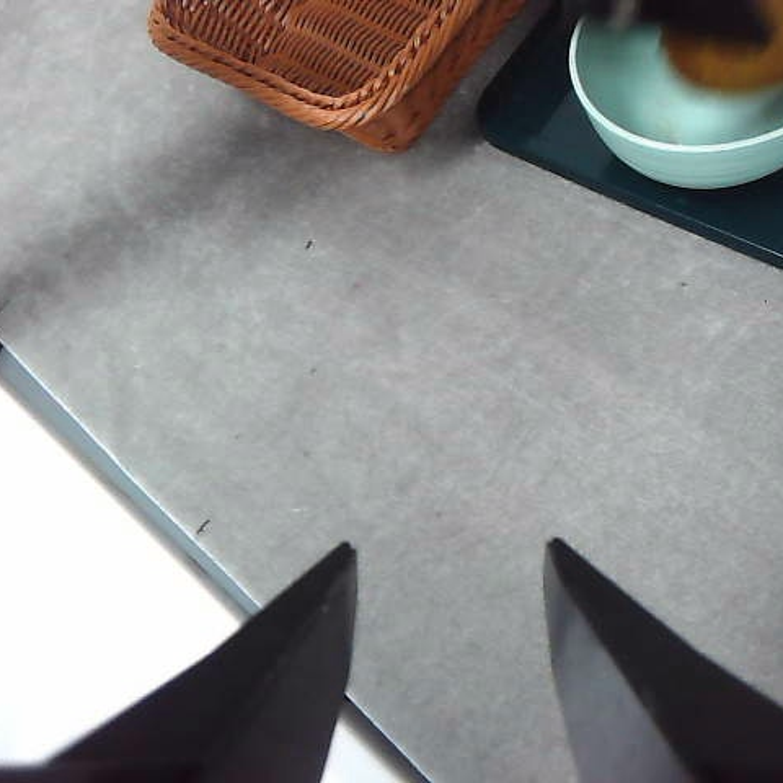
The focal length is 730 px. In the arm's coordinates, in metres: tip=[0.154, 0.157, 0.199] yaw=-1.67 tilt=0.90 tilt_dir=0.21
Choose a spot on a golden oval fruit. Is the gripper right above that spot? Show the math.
Golden oval fruit: at (760, 49)
Spot straight below the gripper: (613, 677)
Offset right in the image: about 0.089 m
Offset up in the image: about 0.230 m
Image right, in the arm's axes = (cos(yaw), sin(yaw)) = (cos(-1.67), sin(-1.67)) = (-0.099, -0.995)
Image up, in the arm's axes = (-sin(yaw), cos(yaw)) = (0.995, -0.099)
Move = offset right * image right + offset up * image up = 0.089 * (-0.099, -0.995) + 0.230 * (0.995, -0.099) = (0.220, -0.111) m
Goal = tip + move = (0.154, 0.157) + (0.220, -0.111) = (0.374, 0.046) m
Distance to move = sqrt(0.220^2 + (-0.111)^2) = 0.246 m
Lined up (within 0.02 m)? 0.246 >= 0.02, so no
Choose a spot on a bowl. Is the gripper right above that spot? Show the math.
Bowl: at (728, 123)
Spot straight below the gripper: (613, 677)
Offset right in the image: about 0.077 m
Offset up in the image: about 0.239 m
Image right, in the arm's axes = (cos(yaw), sin(yaw)) = (cos(-1.67), sin(-1.67)) = (-0.099, -0.995)
Image up, in the arm's axes = (-sin(yaw), cos(yaw)) = (0.995, -0.099)
Move = offset right * image right + offset up * image up = 0.077 * (-0.099, -0.995) + 0.239 * (0.995, -0.099) = (0.230, -0.100) m
Goal = tip + move = (0.154, 0.157) + (0.230, -0.100) = (0.384, 0.057) m
Distance to move = sqrt(0.230^2 + (-0.100)^2) = 0.251 m
Lined up (within 0.02 m)? 0.251 >= 0.02, so no
